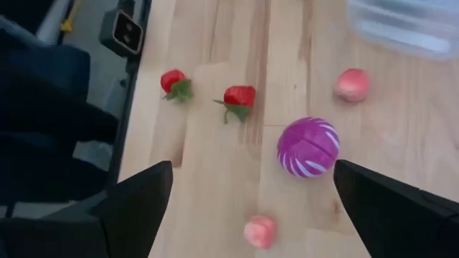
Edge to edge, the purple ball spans five centimetres.
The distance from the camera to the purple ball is eighteen centimetres.
